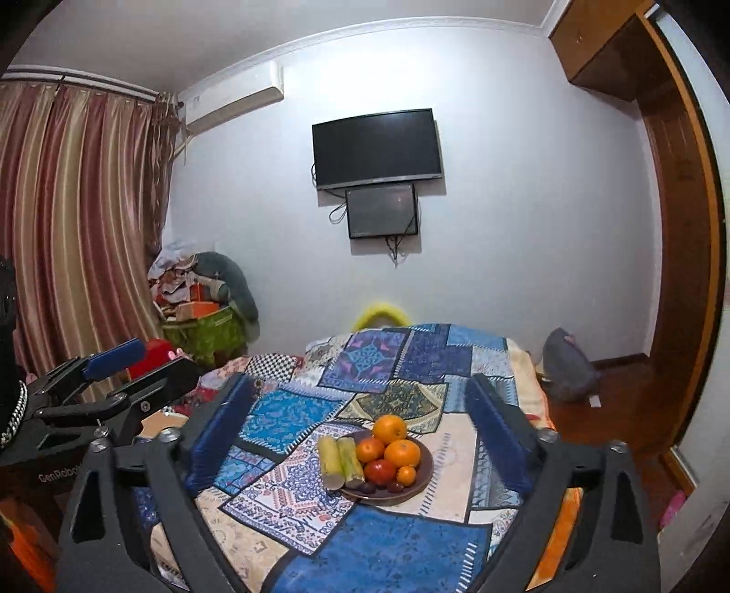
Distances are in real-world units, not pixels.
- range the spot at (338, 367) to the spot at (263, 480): 456 mm
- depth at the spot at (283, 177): 1651 mm
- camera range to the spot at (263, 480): 391 mm
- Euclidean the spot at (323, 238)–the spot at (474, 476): 1528 mm
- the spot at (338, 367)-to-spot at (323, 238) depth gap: 860 mm
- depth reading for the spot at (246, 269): 1846 mm
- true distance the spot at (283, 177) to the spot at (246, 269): 673 mm
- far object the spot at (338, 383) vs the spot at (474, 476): the spot at (338, 383)
